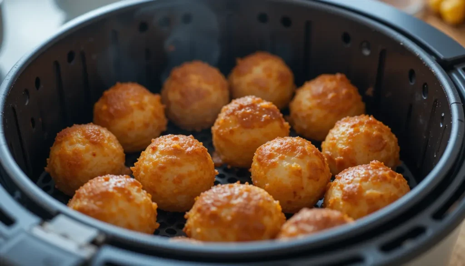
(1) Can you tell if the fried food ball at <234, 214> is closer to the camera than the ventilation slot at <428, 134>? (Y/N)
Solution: Y
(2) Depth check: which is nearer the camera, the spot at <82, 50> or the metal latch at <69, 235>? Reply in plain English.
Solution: Weighing the spot at <82, 50> against the metal latch at <69, 235> for camera distance, the nearer is the metal latch at <69, 235>.
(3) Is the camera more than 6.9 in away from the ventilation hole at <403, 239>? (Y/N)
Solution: Y
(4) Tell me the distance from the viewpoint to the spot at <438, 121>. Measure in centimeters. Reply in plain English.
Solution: The spot at <438, 121> has a depth from the camera of 40.9 cm.
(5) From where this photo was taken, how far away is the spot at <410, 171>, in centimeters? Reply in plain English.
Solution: Looking through the camera, the spot at <410, 171> is about 44.5 cm away.
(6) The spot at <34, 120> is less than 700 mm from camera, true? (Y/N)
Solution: Y
